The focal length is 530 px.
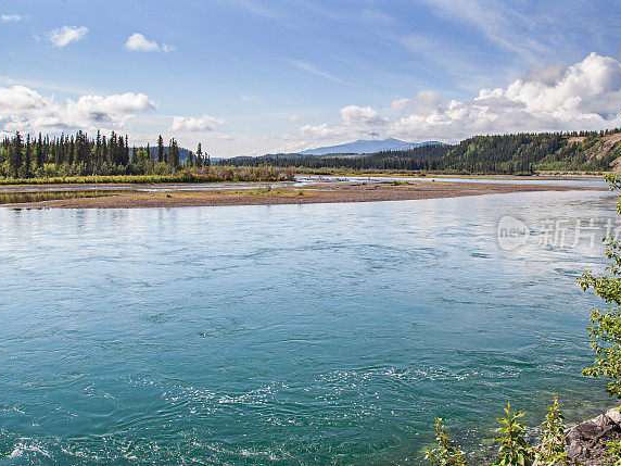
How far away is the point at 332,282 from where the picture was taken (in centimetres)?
2125

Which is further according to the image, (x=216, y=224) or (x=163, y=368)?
(x=216, y=224)

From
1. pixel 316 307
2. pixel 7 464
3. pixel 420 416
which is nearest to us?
pixel 7 464

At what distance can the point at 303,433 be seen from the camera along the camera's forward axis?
9.72 meters

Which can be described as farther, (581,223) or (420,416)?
(581,223)

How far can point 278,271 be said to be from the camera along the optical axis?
23.3 metres

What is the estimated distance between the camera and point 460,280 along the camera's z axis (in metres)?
21.6

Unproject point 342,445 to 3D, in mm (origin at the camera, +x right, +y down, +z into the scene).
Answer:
(565, 3777, 9367)

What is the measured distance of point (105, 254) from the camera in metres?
27.3

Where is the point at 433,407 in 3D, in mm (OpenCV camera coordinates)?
(2479, 3522, 10657)

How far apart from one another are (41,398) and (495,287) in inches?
636

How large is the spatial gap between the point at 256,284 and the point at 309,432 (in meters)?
11.5

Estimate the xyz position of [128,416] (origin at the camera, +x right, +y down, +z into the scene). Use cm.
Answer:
(-357, 360, 1031)

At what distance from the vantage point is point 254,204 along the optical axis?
202 ft

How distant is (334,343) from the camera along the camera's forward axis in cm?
1434

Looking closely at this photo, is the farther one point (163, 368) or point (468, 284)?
point (468, 284)

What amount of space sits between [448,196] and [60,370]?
239ft

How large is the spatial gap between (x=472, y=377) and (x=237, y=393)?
5.37 m

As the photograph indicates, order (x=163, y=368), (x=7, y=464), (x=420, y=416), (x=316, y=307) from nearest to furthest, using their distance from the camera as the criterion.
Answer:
(x=7, y=464) → (x=420, y=416) → (x=163, y=368) → (x=316, y=307)

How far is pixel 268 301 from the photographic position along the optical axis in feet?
60.4

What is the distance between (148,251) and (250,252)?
18.3 ft

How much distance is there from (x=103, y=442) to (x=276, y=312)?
8.22 meters

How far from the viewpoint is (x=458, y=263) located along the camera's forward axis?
25.3 m
